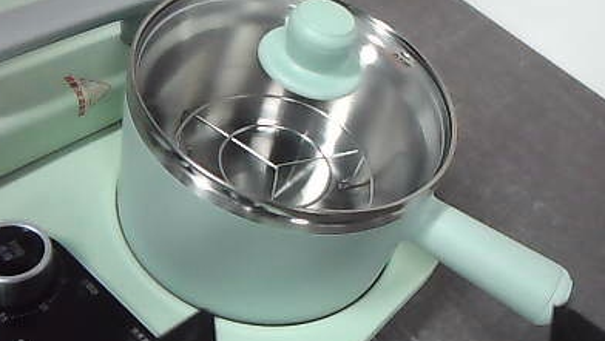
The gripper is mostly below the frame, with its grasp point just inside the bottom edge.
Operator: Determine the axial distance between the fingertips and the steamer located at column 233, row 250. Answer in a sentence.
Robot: The steamer located at column 233, row 250 lies ahead of the gripper tips, along the gripper axis, by 6 inches.
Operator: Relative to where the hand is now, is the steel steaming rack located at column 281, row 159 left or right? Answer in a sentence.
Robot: With the gripper as reference, the steel steaming rack located at column 281, row 159 sits to the left.
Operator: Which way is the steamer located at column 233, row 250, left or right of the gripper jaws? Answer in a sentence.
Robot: The lateral correction needed for the steamer located at column 233, row 250 is to the left.
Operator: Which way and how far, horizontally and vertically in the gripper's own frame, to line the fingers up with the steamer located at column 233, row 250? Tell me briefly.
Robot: Shift 3 inches left and 3 inches down.
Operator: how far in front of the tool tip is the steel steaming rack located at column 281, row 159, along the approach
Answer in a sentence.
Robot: The forward distance from the fingertips along the approach axis to the steel steaming rack located at column 281, row 159 is 10 inches.
